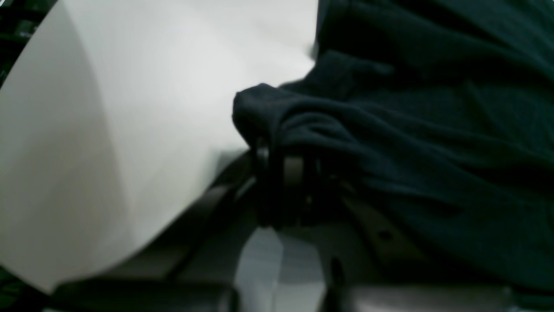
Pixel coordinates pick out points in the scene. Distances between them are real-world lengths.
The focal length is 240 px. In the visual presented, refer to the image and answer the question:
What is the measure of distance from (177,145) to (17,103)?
0.414 ft

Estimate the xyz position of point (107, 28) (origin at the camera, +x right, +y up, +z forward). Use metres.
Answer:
(-0.144, 0.107, 0.191)

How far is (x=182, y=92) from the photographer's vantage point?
17.8 centimetres

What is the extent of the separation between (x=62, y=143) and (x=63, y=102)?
1.31 inches

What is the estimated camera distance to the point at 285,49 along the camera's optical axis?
0.193 meters

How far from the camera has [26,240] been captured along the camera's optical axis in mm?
144

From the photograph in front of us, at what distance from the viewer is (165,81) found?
179 millimetres

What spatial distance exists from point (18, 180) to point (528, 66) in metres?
0.381

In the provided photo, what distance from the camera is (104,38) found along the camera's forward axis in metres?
0.188

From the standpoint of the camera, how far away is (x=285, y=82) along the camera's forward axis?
0.183 metres

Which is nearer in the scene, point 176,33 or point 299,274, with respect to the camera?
point 299,274

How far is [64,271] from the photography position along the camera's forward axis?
0.140 metres

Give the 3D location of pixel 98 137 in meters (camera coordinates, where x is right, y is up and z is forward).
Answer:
(-0.129, 0.015, 0.165)

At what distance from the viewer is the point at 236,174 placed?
0.089m

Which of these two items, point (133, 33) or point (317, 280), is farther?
point (133, 33)

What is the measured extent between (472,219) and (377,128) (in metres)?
0.090

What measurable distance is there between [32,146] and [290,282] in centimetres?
19.8

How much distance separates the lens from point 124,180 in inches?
6.18

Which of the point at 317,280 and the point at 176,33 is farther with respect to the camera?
the point at 176,33

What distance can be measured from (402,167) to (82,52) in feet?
0.848

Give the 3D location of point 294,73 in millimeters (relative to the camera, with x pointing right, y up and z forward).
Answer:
(10, 67, 187)
